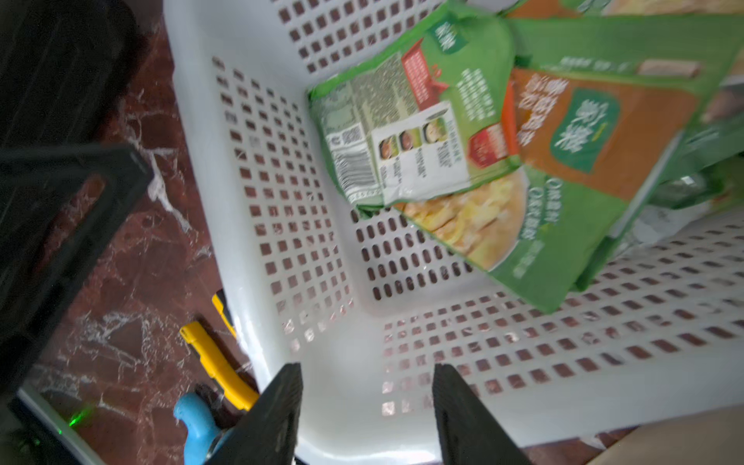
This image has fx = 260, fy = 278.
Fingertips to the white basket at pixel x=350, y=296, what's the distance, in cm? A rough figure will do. 11 centimetres
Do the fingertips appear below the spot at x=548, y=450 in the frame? no
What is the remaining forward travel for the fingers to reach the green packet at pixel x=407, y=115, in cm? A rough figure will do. 15 centimetres
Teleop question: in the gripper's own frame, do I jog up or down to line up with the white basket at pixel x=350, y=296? down
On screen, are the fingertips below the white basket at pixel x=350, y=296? yes
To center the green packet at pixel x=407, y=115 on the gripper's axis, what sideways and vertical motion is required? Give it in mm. 29 millimetres to the right, 71 millimetres up
